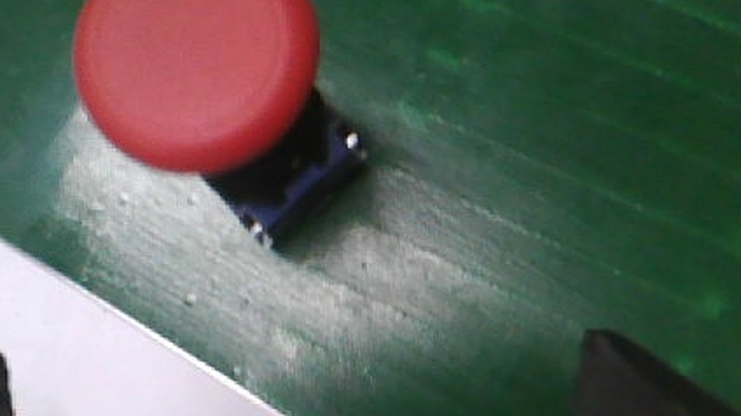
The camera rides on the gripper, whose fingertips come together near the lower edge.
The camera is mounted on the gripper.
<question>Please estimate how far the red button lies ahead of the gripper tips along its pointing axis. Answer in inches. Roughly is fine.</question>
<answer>Approx. 1 inch.</answer>
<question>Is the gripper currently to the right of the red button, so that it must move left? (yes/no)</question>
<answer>yes</answer>
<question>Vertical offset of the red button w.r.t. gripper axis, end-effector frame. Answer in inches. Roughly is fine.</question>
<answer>Estimate: 2 inches up.</answer>
